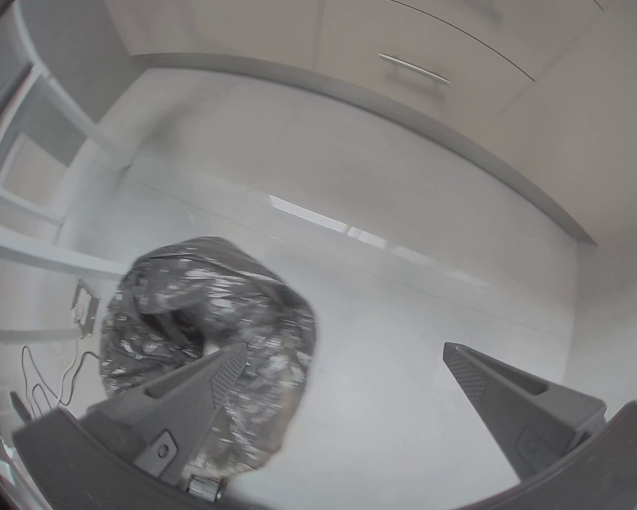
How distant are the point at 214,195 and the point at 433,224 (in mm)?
542

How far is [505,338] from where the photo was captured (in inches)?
17.03

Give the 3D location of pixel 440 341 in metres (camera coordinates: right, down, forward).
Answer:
(0.285, 0.209, 0.426)

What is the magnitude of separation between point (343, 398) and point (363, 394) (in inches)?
1.71

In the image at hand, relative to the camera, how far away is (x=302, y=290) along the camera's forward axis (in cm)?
43.5

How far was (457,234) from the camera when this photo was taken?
0.48 m

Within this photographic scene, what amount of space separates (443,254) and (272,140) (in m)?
0.53

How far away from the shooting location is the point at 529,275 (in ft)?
1.54

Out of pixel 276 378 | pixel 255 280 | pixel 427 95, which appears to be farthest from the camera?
pixel 427 95

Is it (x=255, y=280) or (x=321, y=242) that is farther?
(x=321, y=242)

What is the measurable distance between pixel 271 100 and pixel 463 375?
27.94 inches

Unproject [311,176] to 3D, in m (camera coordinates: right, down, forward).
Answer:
(-0.019, -0.188, 0.482)

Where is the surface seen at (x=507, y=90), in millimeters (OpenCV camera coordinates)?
(377, -333, 242)

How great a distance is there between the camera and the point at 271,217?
0.46 metres

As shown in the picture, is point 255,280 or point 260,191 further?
point 260,191

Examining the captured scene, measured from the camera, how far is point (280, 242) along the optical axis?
1.477 feet

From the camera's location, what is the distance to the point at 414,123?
0.50m

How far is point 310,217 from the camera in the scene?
464 mm

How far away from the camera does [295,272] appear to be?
1.445 ft

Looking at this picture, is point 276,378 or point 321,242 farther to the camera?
point 321,242

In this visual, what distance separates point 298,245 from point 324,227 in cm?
6.9

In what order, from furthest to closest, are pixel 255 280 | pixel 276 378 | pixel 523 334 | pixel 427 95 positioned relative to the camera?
pixel 523 334 > pixel 427 95 > pixel 255 280 > pixel 276 378

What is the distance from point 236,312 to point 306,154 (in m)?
0.45
